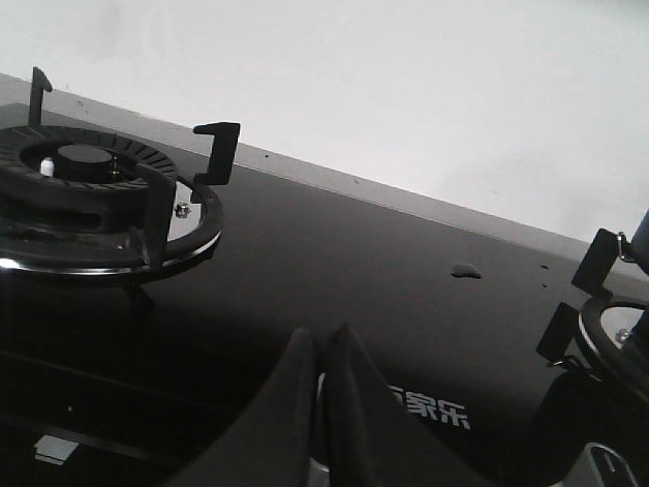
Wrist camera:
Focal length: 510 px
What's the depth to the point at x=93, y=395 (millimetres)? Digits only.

201

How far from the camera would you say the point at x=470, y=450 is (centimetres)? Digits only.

22.8

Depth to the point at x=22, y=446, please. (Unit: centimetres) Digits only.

17.5

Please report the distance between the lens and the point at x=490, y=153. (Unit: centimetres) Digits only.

55.6

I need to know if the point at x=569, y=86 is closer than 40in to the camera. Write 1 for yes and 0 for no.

1

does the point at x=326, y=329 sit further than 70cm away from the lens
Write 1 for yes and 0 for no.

0

